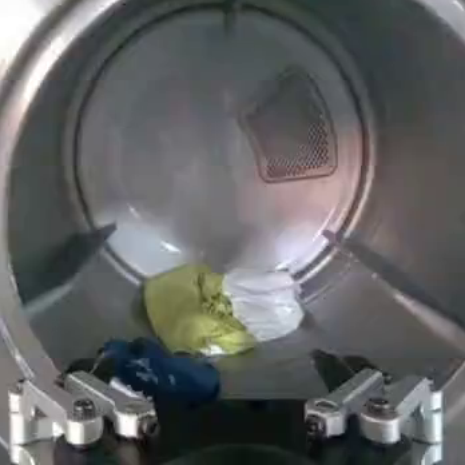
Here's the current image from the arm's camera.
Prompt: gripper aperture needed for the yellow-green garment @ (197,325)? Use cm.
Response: 1.5 cm, roughly.

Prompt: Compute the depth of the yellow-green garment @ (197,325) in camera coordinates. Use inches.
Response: It's roughly 3.1 in from the lens.

